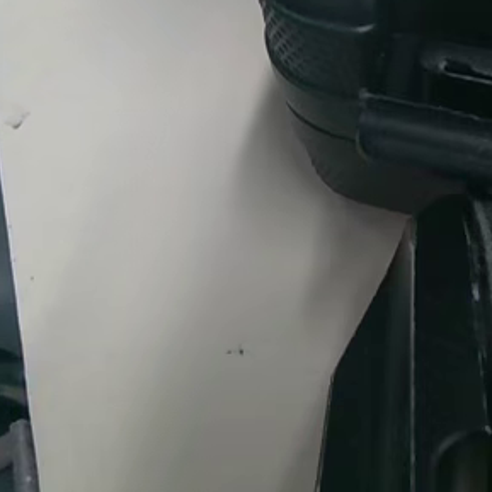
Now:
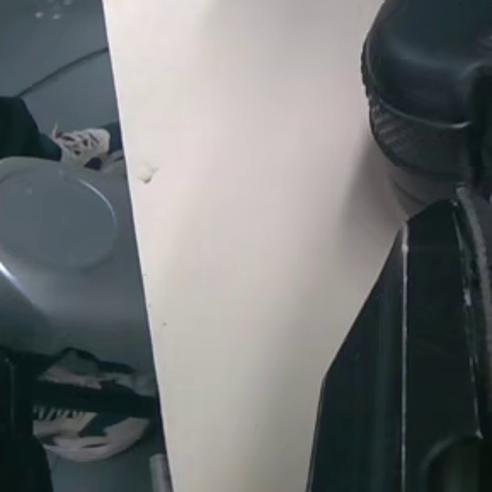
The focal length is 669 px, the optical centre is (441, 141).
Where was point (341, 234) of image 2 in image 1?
[237, 183]
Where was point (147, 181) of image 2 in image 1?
[16, 126]
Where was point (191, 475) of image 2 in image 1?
[57, 449]
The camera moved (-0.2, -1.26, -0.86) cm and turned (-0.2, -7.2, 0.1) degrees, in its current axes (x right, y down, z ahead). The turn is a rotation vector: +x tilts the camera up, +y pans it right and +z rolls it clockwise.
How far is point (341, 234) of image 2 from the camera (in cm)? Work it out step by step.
Match in image 1: (237, 183)
Lens distortion: small
With the camera's turn undone = (237, 183) rotated by (0.2, 7.2, -0.1) degrees = (326, 180)
Parallax in y = 180 − 234 = -54 px
Pixels from centre = 180 − 141 = 39 px
Depth = (focal length × move down − pixels from centre × move ahead) / parallax = (669 × (-1.26) − 39 × (-0.86)) / (-54) = (-842.94 − (-33.54)) / (-54) = -809.4 / (-54) = 15.0 cm
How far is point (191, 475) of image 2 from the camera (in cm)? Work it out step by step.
Match in image 1: (57, 449)
Lens distortion: too large to triangulate
Depth by eye ≈ 12.5 cm
